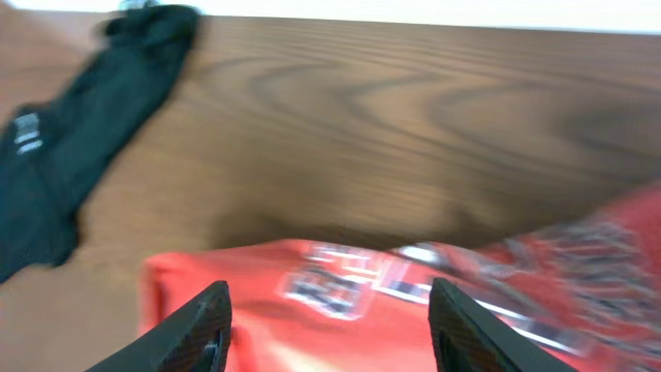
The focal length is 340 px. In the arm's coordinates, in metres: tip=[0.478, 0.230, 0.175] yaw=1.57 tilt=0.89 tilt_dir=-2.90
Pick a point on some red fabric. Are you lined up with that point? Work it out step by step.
Red fabric: at (328, 299)
Spot straight below the gripper: (387, 324)
Offset right in the picture ≈ -0.038 m
Offset up in the picture ≈ 0.016 m
Picture right, in the arm's axes = (cos(yaw), sin(yaw)) = (cos(1.57), sin(1.57)) = (0.001, 1.000)
Picture up, in the arm's axes = (-sin(yaw), cos(yaw)) = (-1.000, 0.001)
Move = offset right × picture right + offset up × picture up = -0.038 × (0.001, 1.000) + 0.016 × (-1.000, 0.001) = (-0.016, -0.038) m
Goal = tip + move = (0.478, 0.230) + (-0.016, -0.038) = (0.462, 0.192) m
Distance to move = √((-0.016)² + (-0.038)²) = 0.041 m
Lined up (within 0.02 m)? 0.041 ≥ 0.02, so no
